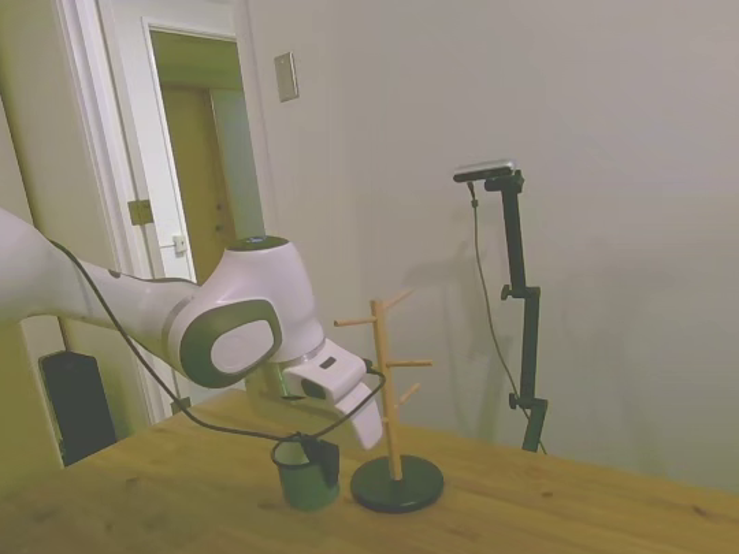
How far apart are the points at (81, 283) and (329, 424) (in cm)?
30.9
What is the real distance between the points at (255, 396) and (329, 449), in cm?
12.0
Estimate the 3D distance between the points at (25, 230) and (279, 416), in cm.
37.5
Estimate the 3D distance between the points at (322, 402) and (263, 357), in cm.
9.4
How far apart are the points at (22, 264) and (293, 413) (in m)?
0.355
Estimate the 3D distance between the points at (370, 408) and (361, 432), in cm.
2.9
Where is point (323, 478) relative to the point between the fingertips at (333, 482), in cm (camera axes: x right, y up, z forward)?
-1.3, 0.9, -1.1
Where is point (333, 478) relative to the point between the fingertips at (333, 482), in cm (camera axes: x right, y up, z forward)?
-0.1, 1.1, -1.8
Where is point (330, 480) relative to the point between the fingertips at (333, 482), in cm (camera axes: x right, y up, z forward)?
-0.4, 0.7, -2.0
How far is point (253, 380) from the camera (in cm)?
69.1
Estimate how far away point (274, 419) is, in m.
0.704
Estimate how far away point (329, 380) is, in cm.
57.7
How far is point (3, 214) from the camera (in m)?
0.419
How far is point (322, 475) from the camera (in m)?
0.708
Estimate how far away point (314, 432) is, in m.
0.656
